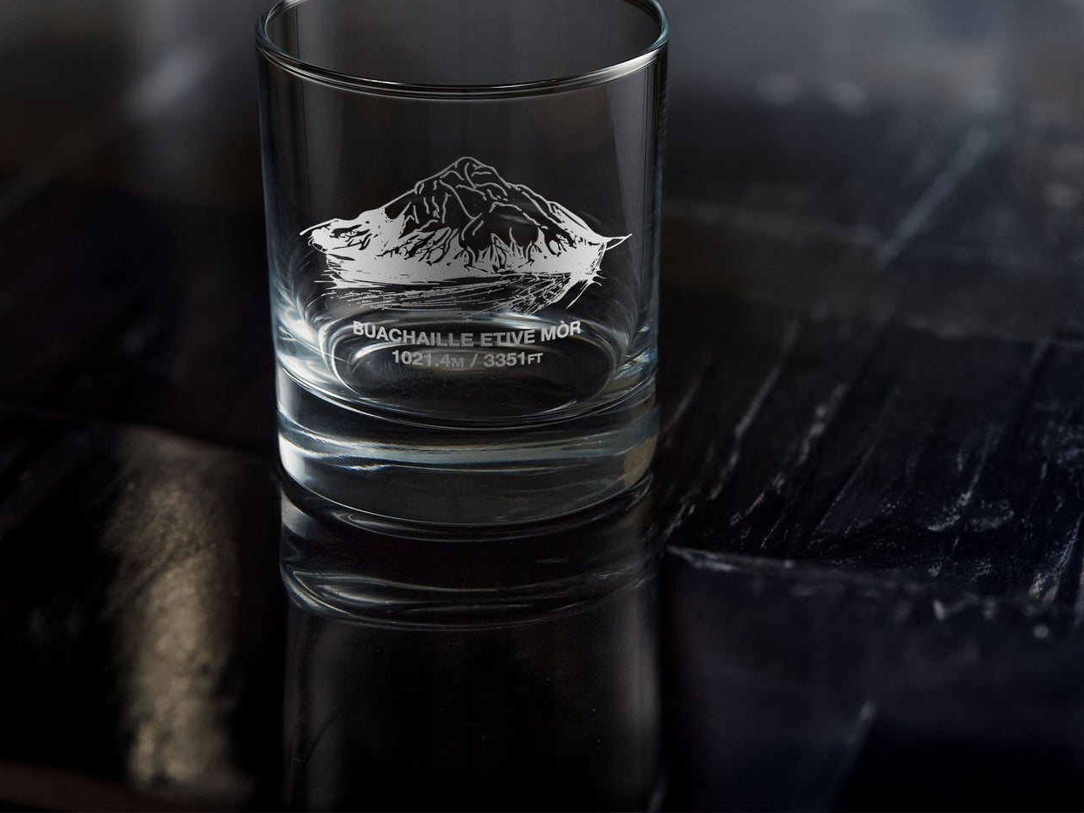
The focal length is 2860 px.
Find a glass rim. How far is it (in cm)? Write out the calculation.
Position in the image: (462, 90)
Edge pixels: (255, 35), (669, 31)
Size in the image = √((669 − 255)² + (35 − 31)²) = 414 px
Actual size ≈ 8.0 cm
Depth = focal length × actual size / size in the image = 2860 × 8.0 / 414 = 55.3 cm
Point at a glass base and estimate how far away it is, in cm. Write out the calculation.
Position in the image: (462, 461)
Edge pixels: (281, 458), (647, 464)
Size in the image = √((647 − 281)² + (464 − 458)²) = 366 px
Actual size ≈ 7.3 cm
Depth = focal length × actual size / size in the image = 2860 × 7.3 / 366 = 57.0 cm
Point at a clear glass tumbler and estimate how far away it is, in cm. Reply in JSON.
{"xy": [463, 238], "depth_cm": 54.9}
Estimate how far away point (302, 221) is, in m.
0.561
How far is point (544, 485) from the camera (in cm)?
56.9
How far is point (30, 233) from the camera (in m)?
0.740
